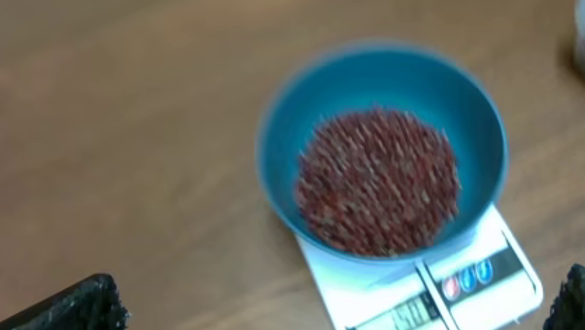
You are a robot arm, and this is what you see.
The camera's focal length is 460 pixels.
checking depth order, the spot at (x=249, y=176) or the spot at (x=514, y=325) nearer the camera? The spot at (x=514, y=325)
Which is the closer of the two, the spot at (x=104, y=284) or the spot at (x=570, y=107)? The spot at (x=104, y=284)
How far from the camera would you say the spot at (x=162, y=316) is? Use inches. Approximately 15.0 in
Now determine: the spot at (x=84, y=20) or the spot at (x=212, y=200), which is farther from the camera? The spot at (x=84, y=20)
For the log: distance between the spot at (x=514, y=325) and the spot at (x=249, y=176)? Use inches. Approximately 9.9 in
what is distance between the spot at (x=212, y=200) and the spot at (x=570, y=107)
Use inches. Approximately 13.4 in
